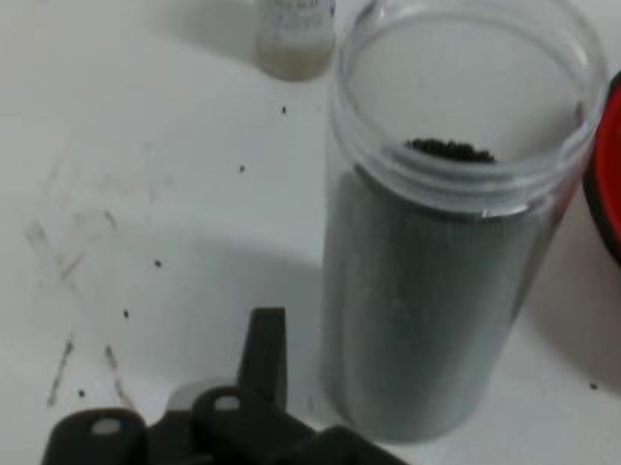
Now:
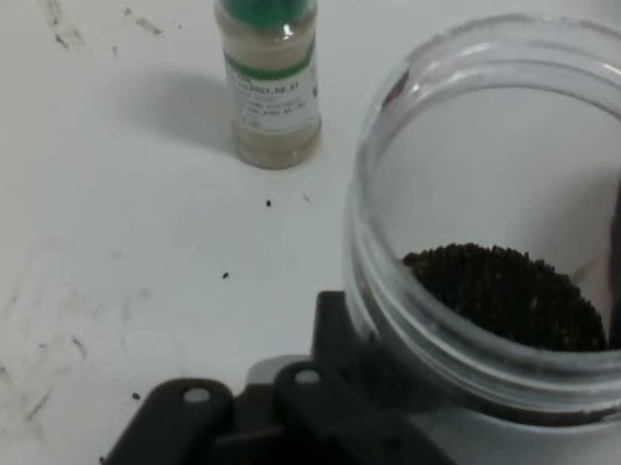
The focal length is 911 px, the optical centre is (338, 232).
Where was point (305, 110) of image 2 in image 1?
[322, 28]
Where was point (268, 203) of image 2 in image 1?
[283, 110]
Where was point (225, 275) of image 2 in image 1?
[242, 169]
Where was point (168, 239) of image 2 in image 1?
[192, 135]
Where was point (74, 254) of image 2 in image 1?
[109, 142]
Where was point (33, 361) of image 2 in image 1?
[69, 229]
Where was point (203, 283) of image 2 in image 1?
[221, 174]
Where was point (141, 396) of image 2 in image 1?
[162, 264]
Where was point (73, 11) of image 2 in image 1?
out of view
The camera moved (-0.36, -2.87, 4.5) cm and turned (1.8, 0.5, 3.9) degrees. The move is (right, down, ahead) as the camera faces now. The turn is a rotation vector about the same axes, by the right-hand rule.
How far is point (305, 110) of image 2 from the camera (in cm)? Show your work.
In image 1: (322, 28)
Lens distortion: small
Corrected for the turn = (322, 28) rotated by (-1.8, -0.5, -3.9) degrees = (301, 60)
Shift in y = 60 - 110 = -50 px
Pixels from centre = 60 - 232 = -172 px
Depth = (focal length · move down - pixels from centre · move ahead) / shift = (911 · (-2.87) - (-172) · 4.5) / (-50) = (-2614.57 - (-774)) / (-50) = -1840.57 / (-50) = 36.8 cm
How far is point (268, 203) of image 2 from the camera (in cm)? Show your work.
In image 1: (283, 110)
Lens distortion: small
Corrected for the turn = (283, 110) rotated by (-1.8, -0.5, -3.9) degrees = (268, 143)
Shift in y = 143 - 203 = -60 px
Pixels from centre = 143 - 232 = -89 px
Depth = (focal length · move down - pixels from centre · move ahead) / shift = (911 · (-2.87) - (-89) · 4.5) / (-60) = (-2614.57 - (-400.5)) / (-60) = -2214.07 / (-60) = 36.9 cm
